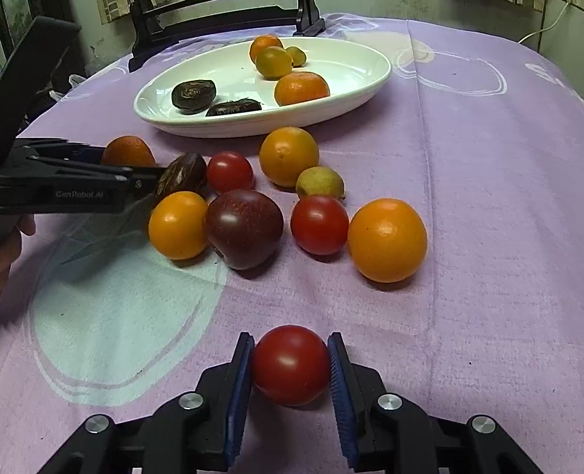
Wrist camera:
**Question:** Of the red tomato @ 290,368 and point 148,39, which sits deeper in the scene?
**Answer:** Point 148,39.

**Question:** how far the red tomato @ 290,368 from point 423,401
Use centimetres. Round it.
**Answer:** 6 centimetres.

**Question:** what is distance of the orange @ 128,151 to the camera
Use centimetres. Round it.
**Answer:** 20 centimetres.

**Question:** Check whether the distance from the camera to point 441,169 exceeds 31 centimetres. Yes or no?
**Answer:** No.

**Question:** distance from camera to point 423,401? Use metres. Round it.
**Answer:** 0.11 metres.

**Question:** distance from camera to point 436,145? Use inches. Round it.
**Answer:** 8 inches.

